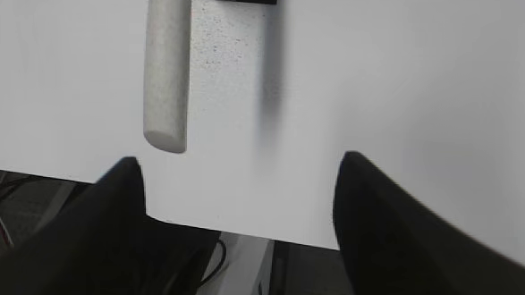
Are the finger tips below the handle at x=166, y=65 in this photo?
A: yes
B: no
A: yes
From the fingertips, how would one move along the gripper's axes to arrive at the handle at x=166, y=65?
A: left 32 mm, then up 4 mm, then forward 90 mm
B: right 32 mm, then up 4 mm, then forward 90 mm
A: left 32 mm, then up 4 mm, then forward 90 mm
